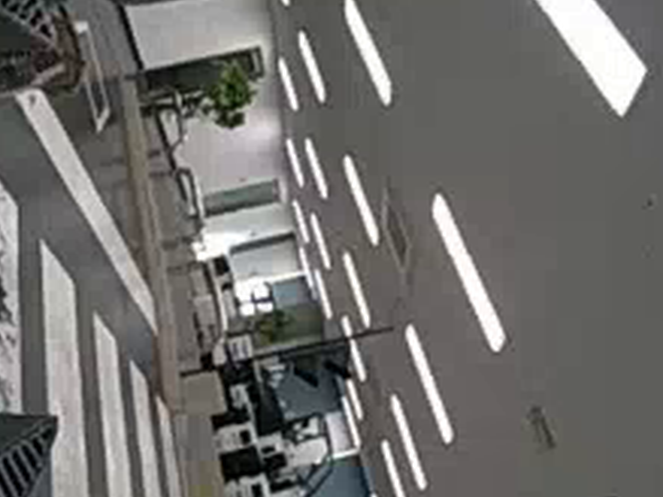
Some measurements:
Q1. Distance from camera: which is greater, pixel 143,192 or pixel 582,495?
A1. pixel 143,192

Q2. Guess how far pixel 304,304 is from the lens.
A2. roughly 8.65m

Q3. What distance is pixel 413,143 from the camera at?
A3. roughly 5.57m

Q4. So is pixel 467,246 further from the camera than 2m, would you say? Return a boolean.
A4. true

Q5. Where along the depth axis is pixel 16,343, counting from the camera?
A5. roughly 3.01m

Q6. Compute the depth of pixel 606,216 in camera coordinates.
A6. roughly 2.97m

